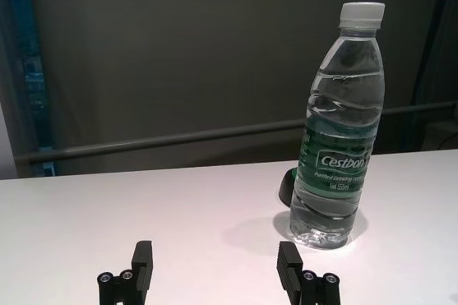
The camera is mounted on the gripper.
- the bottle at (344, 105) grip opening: 6.0 centimeters.
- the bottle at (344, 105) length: 22.8 centimeters.
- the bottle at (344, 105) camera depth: 27.1 centimeters.
